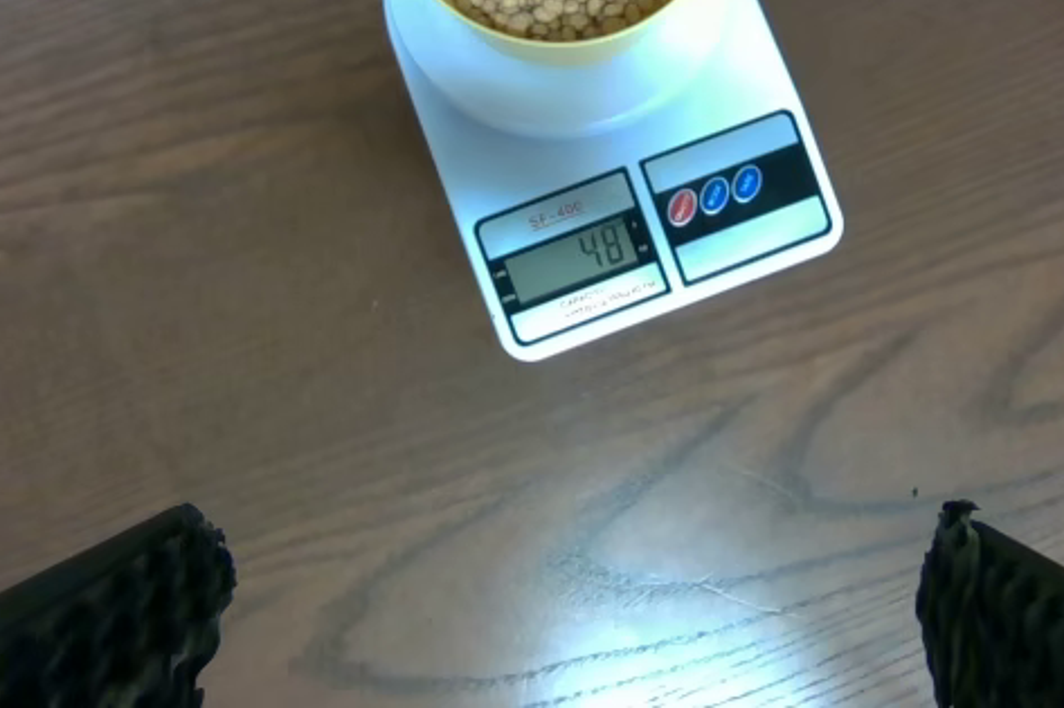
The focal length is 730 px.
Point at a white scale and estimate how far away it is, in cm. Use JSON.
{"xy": [633, 169], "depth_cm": 30.3}
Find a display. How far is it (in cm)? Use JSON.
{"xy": [592, 250], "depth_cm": 30.3}
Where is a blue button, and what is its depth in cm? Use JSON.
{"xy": [747, 178], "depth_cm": 30.4}
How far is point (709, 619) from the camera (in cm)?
30.4
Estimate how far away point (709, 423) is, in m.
0.31
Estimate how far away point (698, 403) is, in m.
0.31
